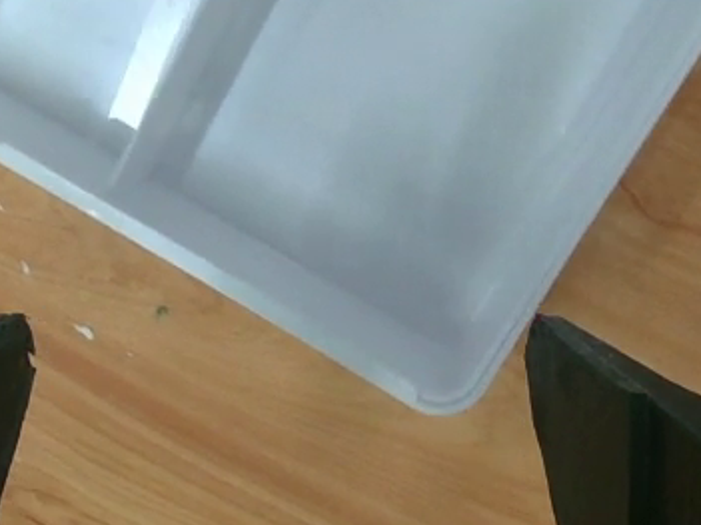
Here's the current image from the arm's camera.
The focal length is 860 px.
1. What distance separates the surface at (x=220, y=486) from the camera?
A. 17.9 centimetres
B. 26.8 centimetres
B. 26.8 centimetres
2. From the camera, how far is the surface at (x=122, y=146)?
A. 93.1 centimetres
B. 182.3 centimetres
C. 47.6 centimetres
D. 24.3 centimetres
D. 24.3 centimetres
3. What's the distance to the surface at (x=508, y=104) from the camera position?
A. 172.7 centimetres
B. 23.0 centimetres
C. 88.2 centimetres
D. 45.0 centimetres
B. 23.0 centimetres
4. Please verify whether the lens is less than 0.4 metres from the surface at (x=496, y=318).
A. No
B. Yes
B. Yes
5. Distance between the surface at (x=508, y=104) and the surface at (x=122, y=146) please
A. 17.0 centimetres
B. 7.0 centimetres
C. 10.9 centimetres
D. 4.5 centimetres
C. 10.9 centimetres
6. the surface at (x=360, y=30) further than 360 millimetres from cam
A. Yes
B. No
B. No
